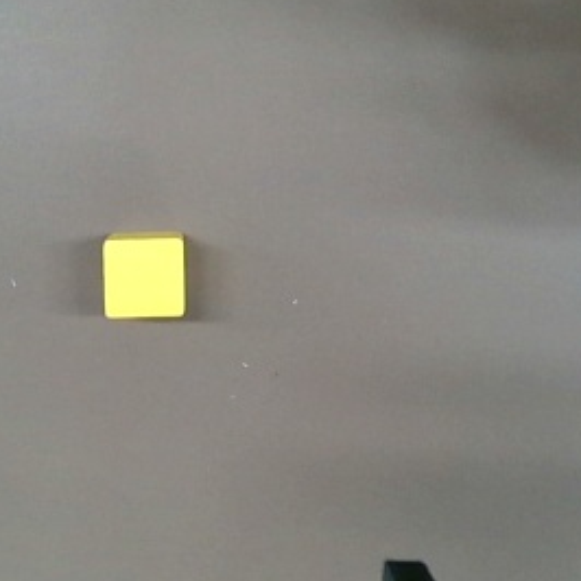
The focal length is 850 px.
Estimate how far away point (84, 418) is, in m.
0.59
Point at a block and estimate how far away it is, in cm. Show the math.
Position in the image: (145, 265)
Edges: (144, 234), (144, 317)
Apparent span = 317 - 234 = 83 px
True span ≈ 5.2 cm
Depth = focal length × true span / apparent span = 850 × 5.2 / 83 = 53.3 cm
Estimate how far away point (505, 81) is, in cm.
55.9
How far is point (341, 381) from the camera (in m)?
0.59
